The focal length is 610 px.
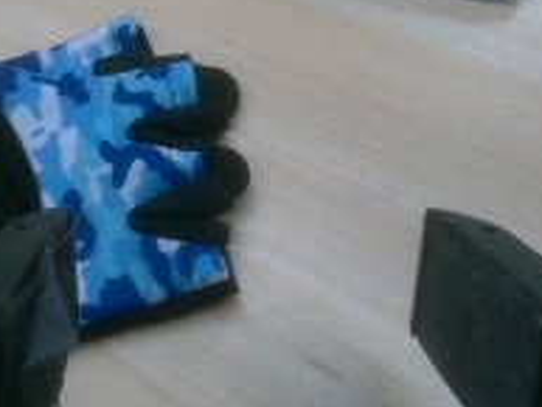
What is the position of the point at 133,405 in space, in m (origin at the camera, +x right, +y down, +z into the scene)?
(-0.030, 0.044, 0.131)

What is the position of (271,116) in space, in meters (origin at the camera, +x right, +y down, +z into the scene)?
(-0.001, -0.024, 0.168)

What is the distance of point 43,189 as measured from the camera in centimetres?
14.4

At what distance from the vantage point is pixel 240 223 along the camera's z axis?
152mm

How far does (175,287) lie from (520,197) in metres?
0.086

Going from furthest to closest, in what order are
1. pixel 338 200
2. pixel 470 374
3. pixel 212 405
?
pixel 338 200 → pixel 212 405 → pixel 470 374

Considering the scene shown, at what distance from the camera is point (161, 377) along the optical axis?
13.4 centimetres

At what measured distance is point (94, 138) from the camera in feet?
0.485

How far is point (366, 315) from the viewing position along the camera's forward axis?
0.141 meters

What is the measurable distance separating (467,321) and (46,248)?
59 millimetres

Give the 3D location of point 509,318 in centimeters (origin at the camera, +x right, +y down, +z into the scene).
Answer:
(2.9, 1.4, 7.9)

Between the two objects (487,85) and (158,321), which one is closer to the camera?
(158,321)

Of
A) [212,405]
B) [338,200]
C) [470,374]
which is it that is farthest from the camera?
[338,200]

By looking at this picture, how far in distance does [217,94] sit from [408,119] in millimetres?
51

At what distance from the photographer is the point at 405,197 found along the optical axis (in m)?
0.156

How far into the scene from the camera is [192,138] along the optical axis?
15.4cm

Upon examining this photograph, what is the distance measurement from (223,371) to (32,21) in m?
0.128

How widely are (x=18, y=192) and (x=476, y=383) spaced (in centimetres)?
10.9

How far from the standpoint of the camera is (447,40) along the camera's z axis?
180mm

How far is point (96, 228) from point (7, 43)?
8.2cm

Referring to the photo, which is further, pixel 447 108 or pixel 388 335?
pixel 447 108

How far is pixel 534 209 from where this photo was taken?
0.154 metres

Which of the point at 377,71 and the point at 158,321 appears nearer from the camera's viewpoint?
the point at 158,321
